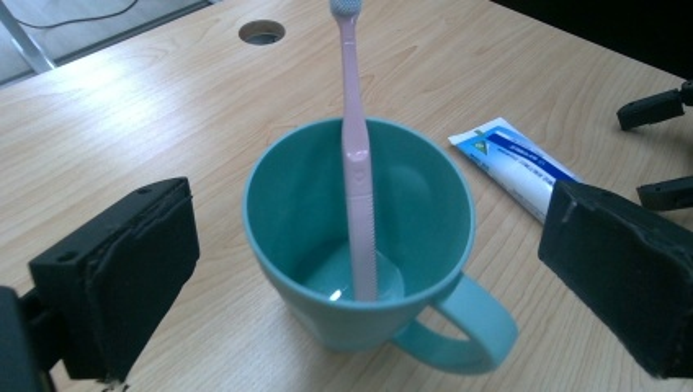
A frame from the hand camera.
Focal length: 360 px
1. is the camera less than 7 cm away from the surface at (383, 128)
no
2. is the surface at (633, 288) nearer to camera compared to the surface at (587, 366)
yes
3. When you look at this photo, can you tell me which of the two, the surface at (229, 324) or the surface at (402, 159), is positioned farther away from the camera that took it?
the surface at (229, 324)
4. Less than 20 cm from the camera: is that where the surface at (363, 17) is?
no
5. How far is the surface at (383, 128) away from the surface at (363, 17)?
29.6 cm
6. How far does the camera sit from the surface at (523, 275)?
22.8 cm
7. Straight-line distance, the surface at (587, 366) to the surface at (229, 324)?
20.3 cm
